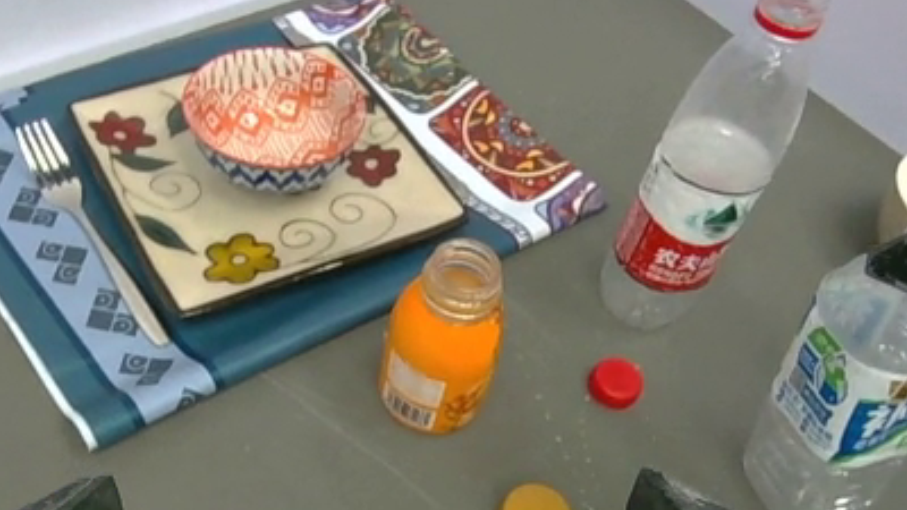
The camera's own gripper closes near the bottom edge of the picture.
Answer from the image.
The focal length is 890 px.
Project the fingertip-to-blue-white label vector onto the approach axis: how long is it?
0.177 m

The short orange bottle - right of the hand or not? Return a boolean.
true

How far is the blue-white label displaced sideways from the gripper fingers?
right: 0.232 m

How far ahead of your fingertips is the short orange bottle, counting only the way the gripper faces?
0.226 m

